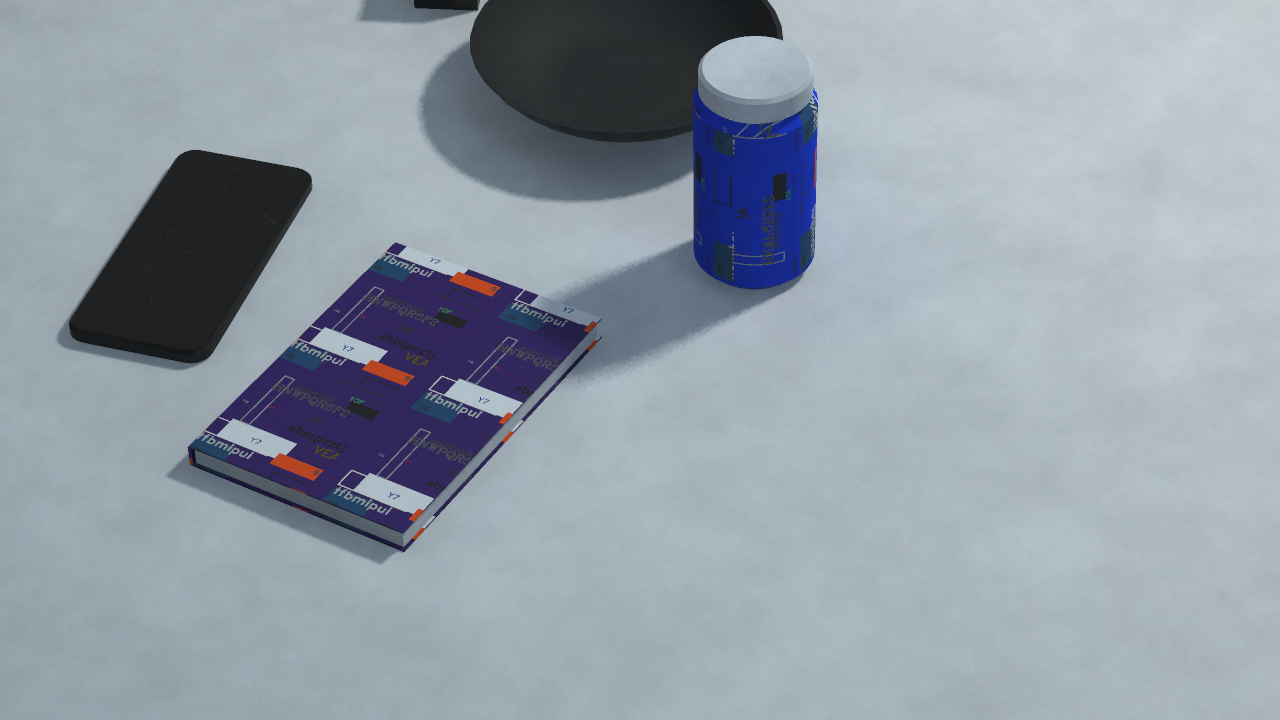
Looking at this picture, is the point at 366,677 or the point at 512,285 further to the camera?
the point at 512,285

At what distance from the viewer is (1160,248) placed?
6.340ft

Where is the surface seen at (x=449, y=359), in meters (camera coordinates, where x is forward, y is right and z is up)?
(1.853, -0.094, 0.000)

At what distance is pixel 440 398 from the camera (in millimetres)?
1831

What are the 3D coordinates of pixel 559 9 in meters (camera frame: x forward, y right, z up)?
(2.075, -0.044, 0.193)

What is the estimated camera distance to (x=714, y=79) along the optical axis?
1.845 metres

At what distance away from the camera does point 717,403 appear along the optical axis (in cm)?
184.5

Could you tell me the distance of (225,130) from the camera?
2.020 metres

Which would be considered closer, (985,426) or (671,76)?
(985,426)

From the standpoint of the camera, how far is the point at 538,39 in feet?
6.764

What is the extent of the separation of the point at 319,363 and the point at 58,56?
32.2 centimetres

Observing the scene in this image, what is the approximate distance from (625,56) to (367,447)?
0.352 meters

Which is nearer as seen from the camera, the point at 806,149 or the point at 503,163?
the point at 806,149

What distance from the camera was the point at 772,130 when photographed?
1843mm

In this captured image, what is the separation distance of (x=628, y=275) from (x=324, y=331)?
0.531 ft

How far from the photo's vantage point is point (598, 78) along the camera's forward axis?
204.5cm

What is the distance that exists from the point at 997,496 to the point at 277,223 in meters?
0.412
